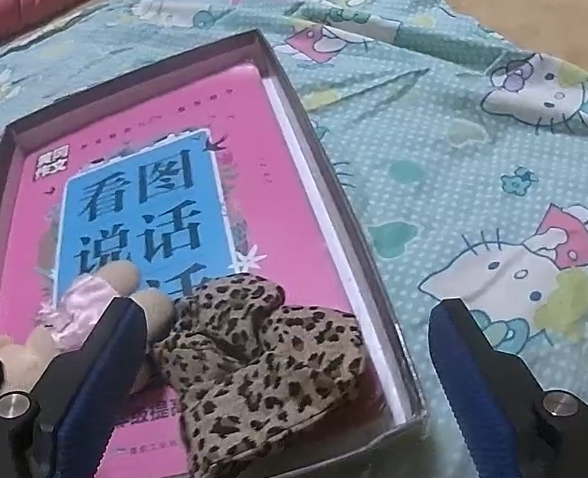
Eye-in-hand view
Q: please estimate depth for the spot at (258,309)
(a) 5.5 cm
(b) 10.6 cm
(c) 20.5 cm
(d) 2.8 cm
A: c
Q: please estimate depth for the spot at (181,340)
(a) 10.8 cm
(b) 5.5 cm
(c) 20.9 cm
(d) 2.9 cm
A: c
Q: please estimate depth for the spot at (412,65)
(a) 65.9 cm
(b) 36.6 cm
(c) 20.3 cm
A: b
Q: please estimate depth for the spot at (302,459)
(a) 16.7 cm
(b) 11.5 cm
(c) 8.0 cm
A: a
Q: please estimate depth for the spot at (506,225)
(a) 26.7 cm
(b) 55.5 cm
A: a
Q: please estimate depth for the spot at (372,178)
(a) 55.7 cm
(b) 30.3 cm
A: b
